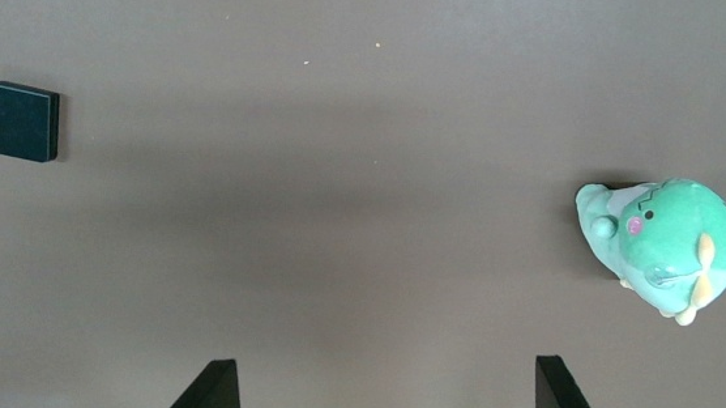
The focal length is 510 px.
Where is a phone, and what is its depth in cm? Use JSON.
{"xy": [26, 122], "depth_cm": 57.5}
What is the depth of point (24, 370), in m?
0.686
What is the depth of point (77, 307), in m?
0.658
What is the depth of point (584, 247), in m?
0.623
